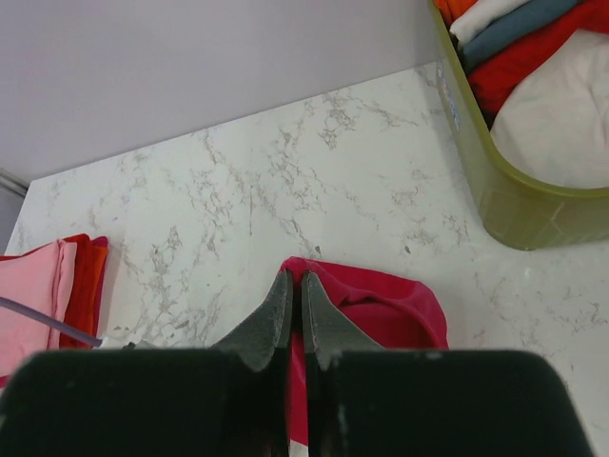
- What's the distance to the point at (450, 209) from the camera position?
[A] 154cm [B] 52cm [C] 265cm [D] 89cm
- B
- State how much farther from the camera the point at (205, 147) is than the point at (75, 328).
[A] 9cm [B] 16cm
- B
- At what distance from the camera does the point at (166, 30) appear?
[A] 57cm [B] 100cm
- A
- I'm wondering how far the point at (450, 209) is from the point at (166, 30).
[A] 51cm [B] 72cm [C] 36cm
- A
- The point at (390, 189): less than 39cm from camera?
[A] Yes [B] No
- B
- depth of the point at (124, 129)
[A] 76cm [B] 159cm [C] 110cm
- A
